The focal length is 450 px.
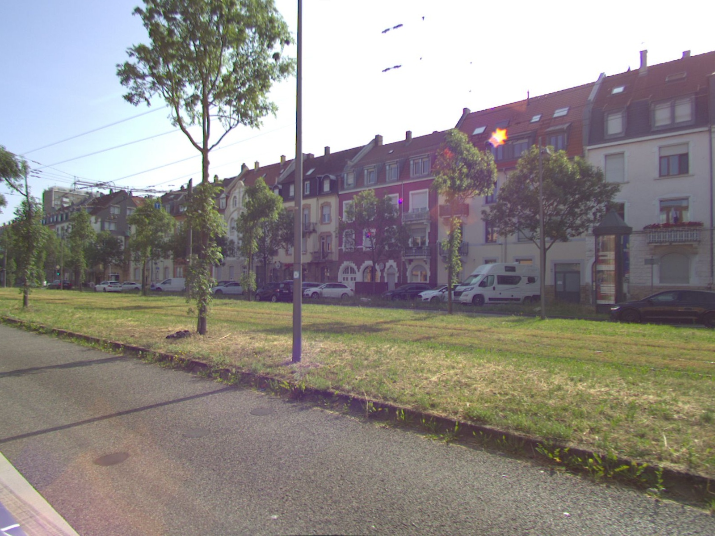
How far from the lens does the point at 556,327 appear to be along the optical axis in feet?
44.3

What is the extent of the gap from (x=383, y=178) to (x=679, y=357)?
38783 millimetres

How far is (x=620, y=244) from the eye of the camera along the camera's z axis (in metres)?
23.0

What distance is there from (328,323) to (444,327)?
3425 mm

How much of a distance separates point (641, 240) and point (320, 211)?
30410 millimetres

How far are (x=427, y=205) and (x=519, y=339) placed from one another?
107 ft

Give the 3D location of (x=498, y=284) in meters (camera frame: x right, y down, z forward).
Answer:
(8.61, 1.00, 27.91)

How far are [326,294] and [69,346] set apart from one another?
88.1 feet

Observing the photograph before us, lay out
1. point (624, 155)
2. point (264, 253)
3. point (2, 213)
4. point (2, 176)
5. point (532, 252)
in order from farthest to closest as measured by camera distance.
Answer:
1. point (264, 253)
2. point (532, 252)
3. point (624, 155)
4. point (2, 213)
5. point (2, 176)

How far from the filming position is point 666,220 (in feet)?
102

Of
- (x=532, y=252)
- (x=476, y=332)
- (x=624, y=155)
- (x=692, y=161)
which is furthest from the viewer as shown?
(x=532, y=252)

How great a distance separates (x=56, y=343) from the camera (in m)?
9.36

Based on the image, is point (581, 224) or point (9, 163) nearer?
point (9, 163)

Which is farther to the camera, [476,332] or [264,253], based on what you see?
[264,253]

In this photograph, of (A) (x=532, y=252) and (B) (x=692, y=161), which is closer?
(B) (x=692, y=161)

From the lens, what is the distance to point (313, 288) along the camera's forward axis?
35579mm

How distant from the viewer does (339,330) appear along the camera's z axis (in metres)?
11.6

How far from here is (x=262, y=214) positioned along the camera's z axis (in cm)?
2535

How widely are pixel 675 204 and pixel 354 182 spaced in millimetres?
27536

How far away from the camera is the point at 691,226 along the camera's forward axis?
96.5 feet

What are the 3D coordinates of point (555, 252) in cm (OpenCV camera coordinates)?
(1507, -116, 3517)

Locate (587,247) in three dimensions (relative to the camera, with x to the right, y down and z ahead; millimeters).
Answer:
(16776, -1491, 33868)

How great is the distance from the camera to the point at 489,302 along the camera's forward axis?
91.4 ft
